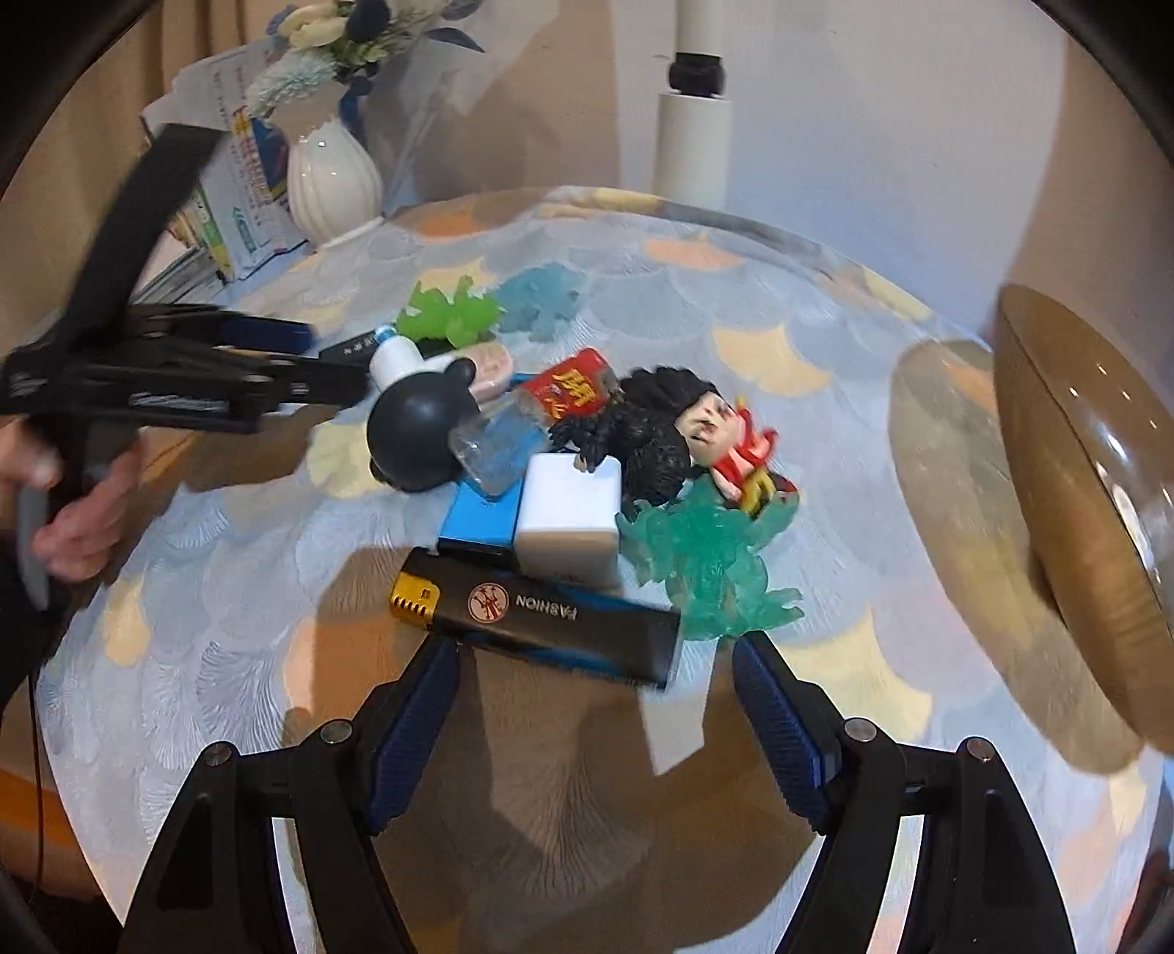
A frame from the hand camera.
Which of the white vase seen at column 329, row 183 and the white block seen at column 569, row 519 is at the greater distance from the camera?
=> The white vase
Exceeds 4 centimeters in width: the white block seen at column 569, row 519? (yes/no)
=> No
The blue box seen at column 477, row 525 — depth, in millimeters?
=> 129 millimeters
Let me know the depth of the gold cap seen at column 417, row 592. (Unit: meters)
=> 0.120 meters
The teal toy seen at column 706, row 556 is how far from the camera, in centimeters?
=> 11.7 centimeters
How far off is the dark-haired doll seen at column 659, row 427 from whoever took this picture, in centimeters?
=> 12.5 centimeters
